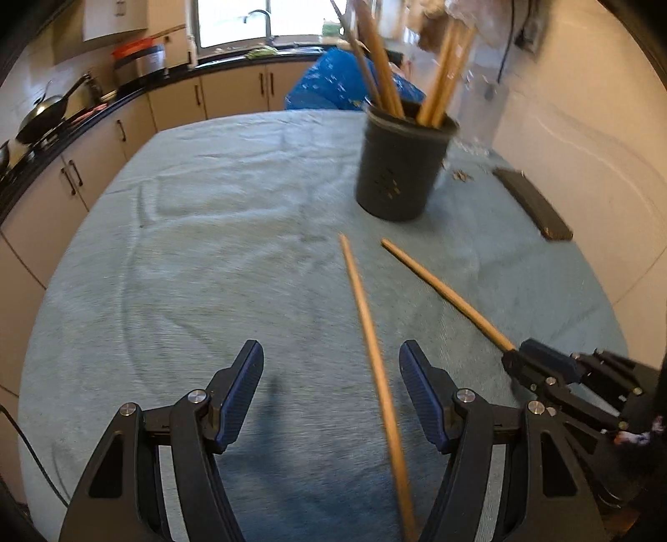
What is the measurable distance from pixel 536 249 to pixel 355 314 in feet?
0.803

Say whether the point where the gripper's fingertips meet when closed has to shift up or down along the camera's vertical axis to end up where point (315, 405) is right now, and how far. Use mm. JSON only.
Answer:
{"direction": "down", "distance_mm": 38}

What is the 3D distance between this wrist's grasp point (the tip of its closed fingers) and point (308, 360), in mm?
29

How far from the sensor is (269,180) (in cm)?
26.4

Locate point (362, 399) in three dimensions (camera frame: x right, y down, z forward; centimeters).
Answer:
(1.8, 7.1, 13.8)

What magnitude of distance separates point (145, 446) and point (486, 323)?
0.689 feet

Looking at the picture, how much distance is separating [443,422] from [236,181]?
0.286m

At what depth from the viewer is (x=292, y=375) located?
5.68 inches

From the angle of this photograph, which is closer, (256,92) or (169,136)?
(169,136)

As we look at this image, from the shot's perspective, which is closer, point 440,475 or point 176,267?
point 440,475

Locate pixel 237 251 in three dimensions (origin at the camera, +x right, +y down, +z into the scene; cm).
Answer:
(-7.7, -2.1, 19.9)

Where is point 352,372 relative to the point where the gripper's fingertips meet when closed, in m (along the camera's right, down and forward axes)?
(0.012, 0.023, 0.017)

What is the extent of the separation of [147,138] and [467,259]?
1.634m

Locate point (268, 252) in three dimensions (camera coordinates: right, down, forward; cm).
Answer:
(-5.1, -2.1, 20.1)

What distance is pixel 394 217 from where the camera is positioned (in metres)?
0.230

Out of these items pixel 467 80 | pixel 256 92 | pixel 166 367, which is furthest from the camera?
pixel 256 92

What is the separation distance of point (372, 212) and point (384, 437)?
7.47 inches

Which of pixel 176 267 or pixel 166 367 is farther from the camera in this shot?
pixel 176 267

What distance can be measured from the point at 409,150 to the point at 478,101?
1.021 feet

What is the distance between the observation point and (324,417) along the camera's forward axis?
130 millimetres

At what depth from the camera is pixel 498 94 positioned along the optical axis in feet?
0.920

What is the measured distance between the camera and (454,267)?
8.05 inches

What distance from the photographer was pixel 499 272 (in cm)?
20.5

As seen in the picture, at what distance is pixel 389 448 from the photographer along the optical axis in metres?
0.119

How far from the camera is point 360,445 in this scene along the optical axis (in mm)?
120

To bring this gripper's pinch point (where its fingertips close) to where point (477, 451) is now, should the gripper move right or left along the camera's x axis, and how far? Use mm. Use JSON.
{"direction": "right", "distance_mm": 40}

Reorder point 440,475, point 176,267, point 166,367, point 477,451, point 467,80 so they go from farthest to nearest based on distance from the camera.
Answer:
1. point 467,80
2. point 176,267
3. point 166,367
4. point 440,475
5. point 477,451
